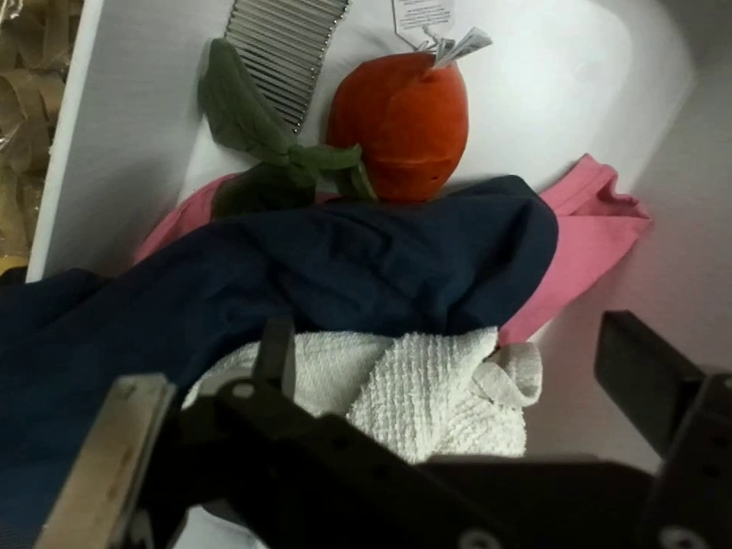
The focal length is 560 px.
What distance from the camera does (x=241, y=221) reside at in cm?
27.6

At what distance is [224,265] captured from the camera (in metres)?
0.271

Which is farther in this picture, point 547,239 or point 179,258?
point 547,239

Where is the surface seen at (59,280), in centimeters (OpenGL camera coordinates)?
(-12.8, -0.3, -23.1)

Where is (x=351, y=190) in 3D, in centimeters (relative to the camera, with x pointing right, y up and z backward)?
(-0.8, 4.7, -30.9)

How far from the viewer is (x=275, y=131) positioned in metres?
0.293

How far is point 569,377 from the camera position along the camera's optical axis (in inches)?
13.21

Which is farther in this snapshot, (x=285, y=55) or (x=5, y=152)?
(x=285, y=55)

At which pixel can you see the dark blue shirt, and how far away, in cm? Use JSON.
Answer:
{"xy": [349, 260], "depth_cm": 28.8}

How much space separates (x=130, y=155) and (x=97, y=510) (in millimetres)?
214

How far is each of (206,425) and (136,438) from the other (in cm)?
1.5

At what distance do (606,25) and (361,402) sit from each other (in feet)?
0.800

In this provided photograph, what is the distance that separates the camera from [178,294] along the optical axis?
26.0cm

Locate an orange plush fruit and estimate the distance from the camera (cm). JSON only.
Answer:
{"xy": [402, 125], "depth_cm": 27.5}

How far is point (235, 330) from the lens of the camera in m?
0.282

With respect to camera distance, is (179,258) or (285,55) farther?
(285,55)

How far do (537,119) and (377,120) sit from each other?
0.108 m

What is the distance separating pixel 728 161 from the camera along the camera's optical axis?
0.912ft

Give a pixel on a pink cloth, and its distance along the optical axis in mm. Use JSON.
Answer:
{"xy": [585, 236], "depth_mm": 327}

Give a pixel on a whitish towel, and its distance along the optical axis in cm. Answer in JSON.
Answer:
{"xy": [425, 396], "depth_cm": 26.3}

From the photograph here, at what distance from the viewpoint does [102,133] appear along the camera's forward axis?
0.225 meters
